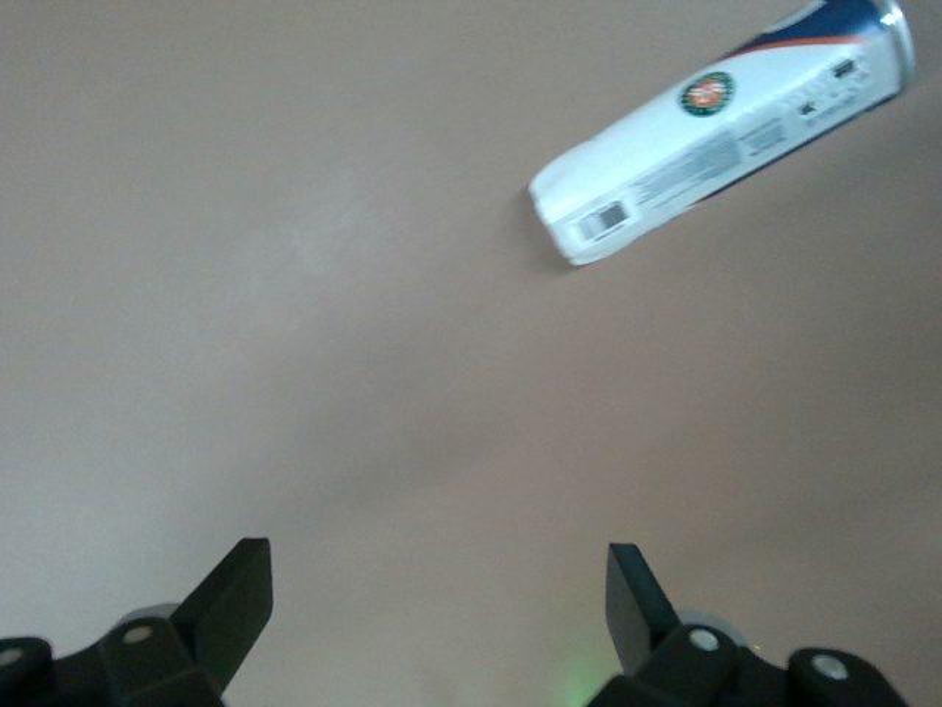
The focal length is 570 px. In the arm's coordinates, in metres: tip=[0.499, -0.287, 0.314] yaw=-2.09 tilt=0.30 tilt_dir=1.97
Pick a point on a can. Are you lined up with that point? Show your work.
Can: at (839, 58)
Spot straight below the gripper: (535, 310)
Error right in the image ≈ 0.169 m
Error up in the image ≈ 0.164 m
Image right, in the arm's axes = (cos(yaw), sin(yaw)) = (cos(-2.09), sin(-2.09)) = (-0.496, -0.868)
Image up, in the arm's axes = (-sin(yaw), cos(yaw)) = (0.868, -0.496)
Move = error right × image right + error up × image up = 0.169 × (-0.496, -0.868) + 0.164 × (0.868, -0.496) = (0.059, -0.228) m
Target = tip + move = (0.499, -0.287) + (0.059, -0.228) = (0.558, -0.515) m
Distance to move = √(0.059² + (-0.228)²) = 0.236 m
Lined up (within 0.02 m)? 0.236 ≥ 0.02, so no
